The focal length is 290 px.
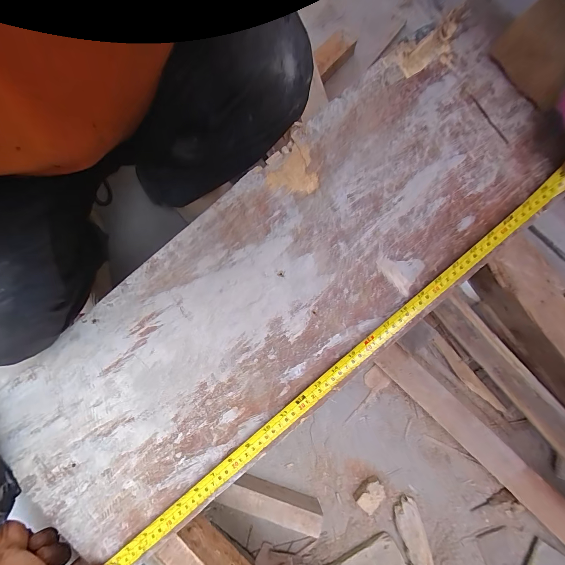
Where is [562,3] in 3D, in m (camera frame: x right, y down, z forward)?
(0.283, -0.283, 0.326)

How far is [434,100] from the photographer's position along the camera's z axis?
1.178ft

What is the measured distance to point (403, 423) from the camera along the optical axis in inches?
23.81

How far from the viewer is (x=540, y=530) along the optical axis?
0.550 meters

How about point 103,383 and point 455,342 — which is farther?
point 455,342

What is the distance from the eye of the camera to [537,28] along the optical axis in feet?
1.106

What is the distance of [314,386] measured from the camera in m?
0.331

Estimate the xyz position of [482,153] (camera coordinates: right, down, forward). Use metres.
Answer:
(0.230, -0.149, 0.360)

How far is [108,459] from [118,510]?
60 mm

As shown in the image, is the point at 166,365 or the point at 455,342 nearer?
the point at 166,365

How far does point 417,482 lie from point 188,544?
1.489 feet

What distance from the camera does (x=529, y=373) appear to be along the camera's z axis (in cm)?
57.6

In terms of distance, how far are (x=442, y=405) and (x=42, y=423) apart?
0.627 metres

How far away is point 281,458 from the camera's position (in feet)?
1.856

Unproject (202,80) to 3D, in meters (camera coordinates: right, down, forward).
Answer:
(-0.080, -0.197, 0.291)

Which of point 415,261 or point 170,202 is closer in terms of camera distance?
point 415,261

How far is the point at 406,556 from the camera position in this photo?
0.542 meters

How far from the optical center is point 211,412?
32.6 cm

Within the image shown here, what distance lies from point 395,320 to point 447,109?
0.824 ft

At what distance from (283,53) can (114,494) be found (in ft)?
1.624

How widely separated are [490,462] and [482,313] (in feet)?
0.915
